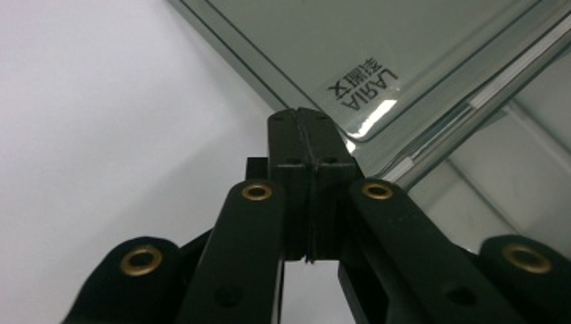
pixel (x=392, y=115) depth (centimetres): 13.9
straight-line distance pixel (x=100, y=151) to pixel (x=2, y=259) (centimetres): 5.1
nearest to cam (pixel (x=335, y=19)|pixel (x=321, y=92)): pixel (x=321, y=92)
